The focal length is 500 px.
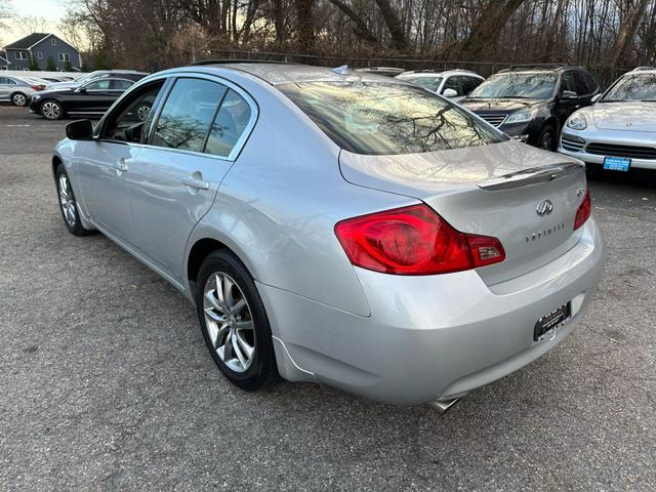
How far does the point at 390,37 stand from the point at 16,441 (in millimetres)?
24480

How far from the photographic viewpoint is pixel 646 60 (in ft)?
70.1

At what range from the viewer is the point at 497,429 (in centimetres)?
230

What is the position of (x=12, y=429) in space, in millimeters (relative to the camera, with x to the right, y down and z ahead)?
(-1420, 829, 2270)

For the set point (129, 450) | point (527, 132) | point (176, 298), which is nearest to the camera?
point (129, 450)

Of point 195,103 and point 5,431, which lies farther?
point 195,103

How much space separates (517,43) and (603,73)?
154 inches

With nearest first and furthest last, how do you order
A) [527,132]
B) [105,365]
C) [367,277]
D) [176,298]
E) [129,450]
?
[367,277]
[129,450]
[105,365]
[176,298]
[527,132]

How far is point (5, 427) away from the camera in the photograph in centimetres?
228

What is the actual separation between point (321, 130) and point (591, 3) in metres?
25.8

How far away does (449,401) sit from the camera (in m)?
1.99

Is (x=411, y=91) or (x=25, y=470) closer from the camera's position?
(x=25, y=470)

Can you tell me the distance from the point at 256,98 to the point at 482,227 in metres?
1.29

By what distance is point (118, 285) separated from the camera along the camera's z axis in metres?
3.82

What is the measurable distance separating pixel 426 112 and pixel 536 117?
5.71 m

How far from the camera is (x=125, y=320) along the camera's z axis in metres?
3.28

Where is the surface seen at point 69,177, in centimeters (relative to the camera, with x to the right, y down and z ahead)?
(-229, -60, 445)

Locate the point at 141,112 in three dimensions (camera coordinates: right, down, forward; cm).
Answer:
(-132, -95, 357)

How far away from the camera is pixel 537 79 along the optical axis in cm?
887

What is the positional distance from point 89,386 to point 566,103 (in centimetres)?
854

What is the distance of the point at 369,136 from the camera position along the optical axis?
91.7 inches

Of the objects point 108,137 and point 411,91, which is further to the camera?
point 108,137

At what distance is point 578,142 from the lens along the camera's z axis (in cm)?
686
